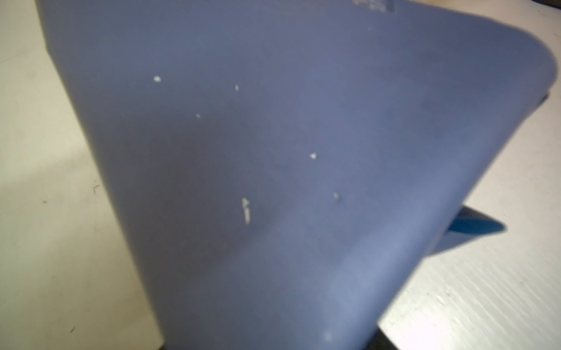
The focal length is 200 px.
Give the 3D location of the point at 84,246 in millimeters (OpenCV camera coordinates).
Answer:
(-114, 39, 114)

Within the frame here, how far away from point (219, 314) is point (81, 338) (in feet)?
0.267

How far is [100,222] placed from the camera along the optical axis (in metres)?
0.119

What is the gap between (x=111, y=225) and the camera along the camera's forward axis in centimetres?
11.9

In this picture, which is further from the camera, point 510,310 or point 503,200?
point 503,200

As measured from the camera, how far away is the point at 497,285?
0.370 ft

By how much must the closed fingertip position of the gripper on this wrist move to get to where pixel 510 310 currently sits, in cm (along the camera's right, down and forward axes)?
(12.8, 2.0, 1.4)

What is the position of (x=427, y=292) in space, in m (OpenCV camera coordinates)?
(0.083, 0.062, 0.110)

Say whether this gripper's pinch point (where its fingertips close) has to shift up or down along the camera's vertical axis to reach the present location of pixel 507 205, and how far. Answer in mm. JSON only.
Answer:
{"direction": "up", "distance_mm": 31}

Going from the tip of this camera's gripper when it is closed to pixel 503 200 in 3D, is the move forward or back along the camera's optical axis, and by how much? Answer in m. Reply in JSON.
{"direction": "forward", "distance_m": 0.038}

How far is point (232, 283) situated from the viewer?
0.269 feet

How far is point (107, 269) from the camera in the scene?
109 millimetres

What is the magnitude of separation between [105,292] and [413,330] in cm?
16.4

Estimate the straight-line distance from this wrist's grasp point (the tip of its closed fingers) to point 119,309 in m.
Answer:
0.085

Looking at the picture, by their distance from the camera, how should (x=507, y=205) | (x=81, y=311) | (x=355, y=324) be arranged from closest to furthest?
(x=355, y=324) → (x=81, y=311) → (x=507, y=205)

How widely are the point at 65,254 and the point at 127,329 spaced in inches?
2.24

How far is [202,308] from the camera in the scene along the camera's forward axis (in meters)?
0.079

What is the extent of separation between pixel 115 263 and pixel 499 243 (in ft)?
0.759

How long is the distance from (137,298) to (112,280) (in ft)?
0.059

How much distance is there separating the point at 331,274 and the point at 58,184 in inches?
7.01

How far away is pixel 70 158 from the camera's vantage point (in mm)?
137

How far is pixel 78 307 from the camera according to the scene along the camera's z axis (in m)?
0.101

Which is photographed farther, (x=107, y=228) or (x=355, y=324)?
(x=107, y=228)

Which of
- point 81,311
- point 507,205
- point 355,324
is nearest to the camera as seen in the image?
point 355,324

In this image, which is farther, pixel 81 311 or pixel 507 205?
pixel 507 205

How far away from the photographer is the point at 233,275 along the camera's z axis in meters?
0.083

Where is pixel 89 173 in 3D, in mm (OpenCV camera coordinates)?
(-130, 0, 132)
